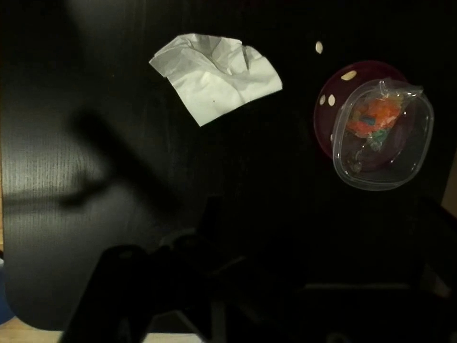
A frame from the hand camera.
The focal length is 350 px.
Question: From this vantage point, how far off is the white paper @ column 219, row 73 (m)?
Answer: 0.561 m

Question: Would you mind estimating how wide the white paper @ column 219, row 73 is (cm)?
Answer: 13.8 cm

